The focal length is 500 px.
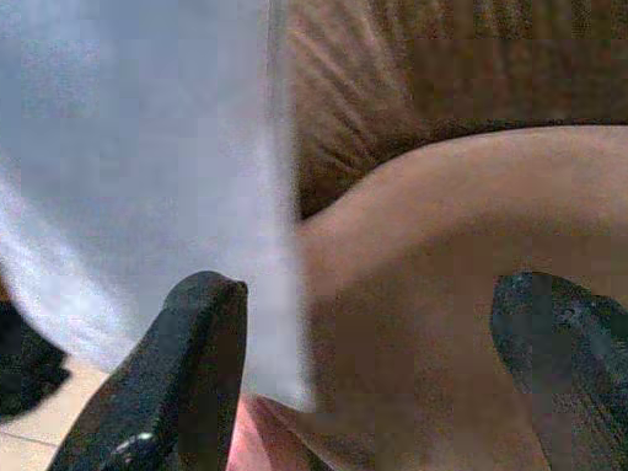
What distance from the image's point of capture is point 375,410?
48.2 centimetres

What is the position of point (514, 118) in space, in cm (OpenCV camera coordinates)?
(27.8, -16.2, 68.6)

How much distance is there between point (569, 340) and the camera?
0.240ft

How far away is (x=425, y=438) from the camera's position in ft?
1.458

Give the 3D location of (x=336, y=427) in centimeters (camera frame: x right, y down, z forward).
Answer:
(2.2, 19.5, 49.9)

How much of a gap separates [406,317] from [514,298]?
17.33 inches

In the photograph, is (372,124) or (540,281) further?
(372,124)

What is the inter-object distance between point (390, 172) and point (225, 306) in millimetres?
702

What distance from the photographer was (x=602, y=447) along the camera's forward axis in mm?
65

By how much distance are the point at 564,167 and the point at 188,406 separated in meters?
0.651

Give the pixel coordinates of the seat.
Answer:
(470,279)

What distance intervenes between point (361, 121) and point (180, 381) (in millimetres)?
704

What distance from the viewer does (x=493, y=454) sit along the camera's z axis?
40.9 cm

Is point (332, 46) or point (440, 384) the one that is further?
point (332, 46)

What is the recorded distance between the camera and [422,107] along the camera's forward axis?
73.2cm

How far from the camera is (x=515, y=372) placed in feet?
0.309

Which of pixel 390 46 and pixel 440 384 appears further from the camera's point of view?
pixel 390 46

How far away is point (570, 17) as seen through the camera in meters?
0.585
